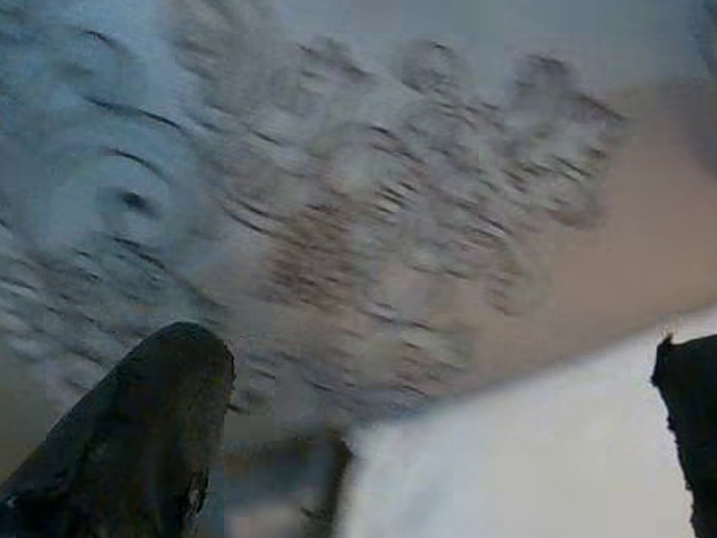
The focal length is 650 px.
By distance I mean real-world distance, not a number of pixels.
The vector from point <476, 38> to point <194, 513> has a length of 197 millimeters.
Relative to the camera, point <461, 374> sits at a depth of 258 millimeters.
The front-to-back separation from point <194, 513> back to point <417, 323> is 159 millimeters.
